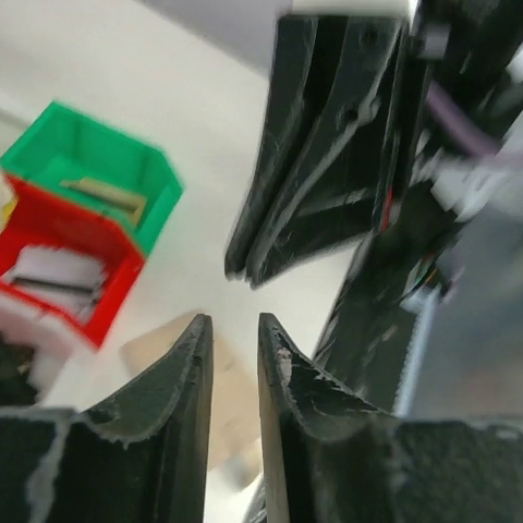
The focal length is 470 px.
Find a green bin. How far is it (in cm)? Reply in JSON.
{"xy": [106, 171], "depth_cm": 60.1}
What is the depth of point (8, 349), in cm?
46.4
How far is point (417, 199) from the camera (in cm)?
58.1
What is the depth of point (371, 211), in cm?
23.1
